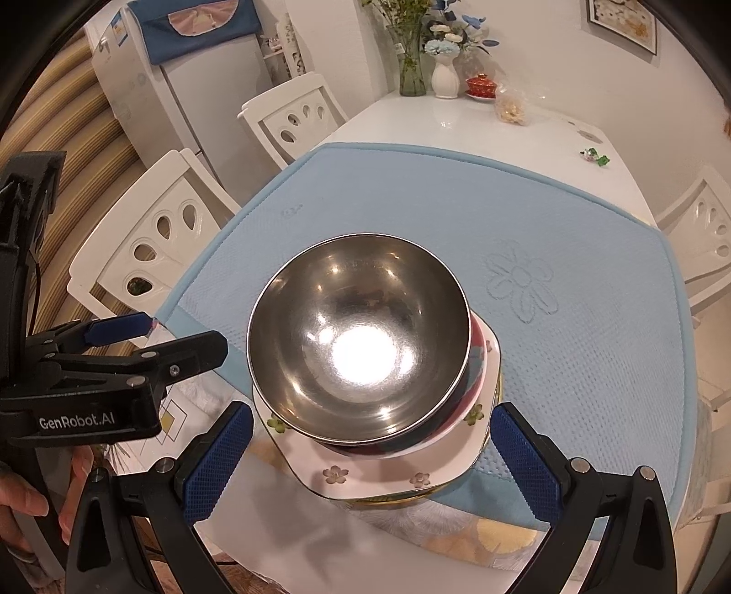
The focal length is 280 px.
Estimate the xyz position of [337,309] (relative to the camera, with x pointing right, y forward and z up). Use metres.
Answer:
(-0.020, 0.180, 0.008)

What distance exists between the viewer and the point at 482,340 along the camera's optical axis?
0.486 feet

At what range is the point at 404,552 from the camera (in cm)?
17.0

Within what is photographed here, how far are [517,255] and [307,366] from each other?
0.265 m

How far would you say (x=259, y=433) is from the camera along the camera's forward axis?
23.3 centimetres

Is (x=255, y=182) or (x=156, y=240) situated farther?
(x=255, y=182)

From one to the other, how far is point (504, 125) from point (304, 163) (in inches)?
19.54

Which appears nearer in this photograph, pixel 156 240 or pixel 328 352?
pixel 328 352

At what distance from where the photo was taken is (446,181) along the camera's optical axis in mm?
378

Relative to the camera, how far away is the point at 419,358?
15.1 cm

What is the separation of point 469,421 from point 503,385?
6.8cm

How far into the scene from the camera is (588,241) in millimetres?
281

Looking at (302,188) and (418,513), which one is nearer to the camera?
(418,513)

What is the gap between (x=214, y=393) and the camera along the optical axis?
0.264 metres

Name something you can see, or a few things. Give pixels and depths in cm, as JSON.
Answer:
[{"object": "shiny steel bowl", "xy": [358, 338], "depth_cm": 17.8}, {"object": "light blue textured mat", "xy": [571, 219], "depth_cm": 30.5}, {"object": "white tabletop", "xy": [457, 119], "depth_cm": 54.8}]

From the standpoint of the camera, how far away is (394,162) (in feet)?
1.403

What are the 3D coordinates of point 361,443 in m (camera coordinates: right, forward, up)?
(-0.003, 0.113, -0.052)

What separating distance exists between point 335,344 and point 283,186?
402 mm
